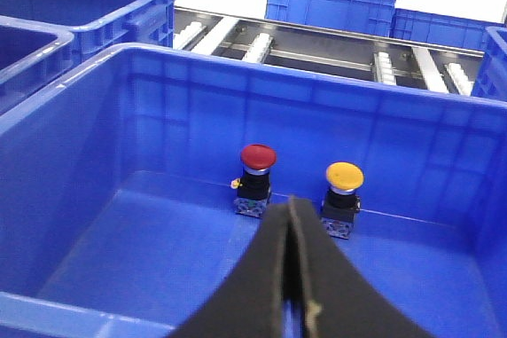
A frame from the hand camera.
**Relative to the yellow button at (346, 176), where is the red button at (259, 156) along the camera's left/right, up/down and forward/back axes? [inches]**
Left: 3.4 inches, up: 0.7 inches, forward: 0.6 inches

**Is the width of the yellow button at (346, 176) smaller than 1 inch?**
Nope

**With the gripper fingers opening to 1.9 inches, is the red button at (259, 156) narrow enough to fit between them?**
Yep

